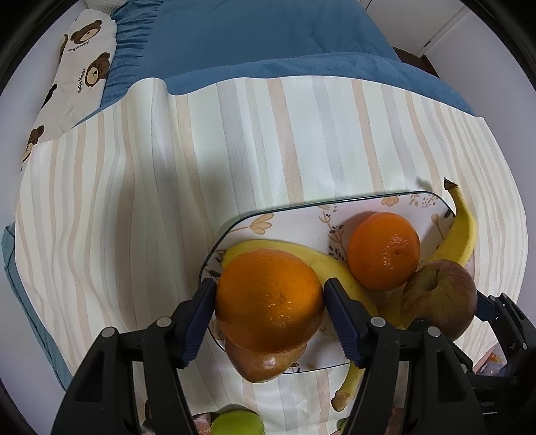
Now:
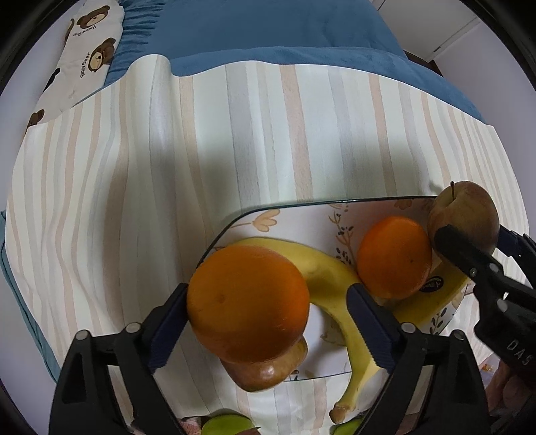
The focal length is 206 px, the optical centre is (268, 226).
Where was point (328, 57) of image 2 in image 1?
[313, 67]
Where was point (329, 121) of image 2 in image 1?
[315, 129]
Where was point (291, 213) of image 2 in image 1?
[284, 216]
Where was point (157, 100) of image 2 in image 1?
[158, 120]
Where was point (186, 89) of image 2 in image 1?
[182, 107]
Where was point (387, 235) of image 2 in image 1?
[373, 230]
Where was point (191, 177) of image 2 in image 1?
[192, 188]
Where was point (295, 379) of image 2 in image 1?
[298, 371]
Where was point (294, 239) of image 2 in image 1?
[288, 239]
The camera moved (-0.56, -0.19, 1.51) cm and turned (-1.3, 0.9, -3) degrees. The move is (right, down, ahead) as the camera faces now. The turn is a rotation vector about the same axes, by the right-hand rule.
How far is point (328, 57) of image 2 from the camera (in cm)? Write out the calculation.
Same point in image 1: (313, 67)
Lens distortion: too large to triangulate
Estimated depth ~ 12.9 cm
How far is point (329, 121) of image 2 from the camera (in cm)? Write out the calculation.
Same point in image 1: (315, 129)
Lens distortion: too large to triangulate
Estimated depth ~ 13.8 cm
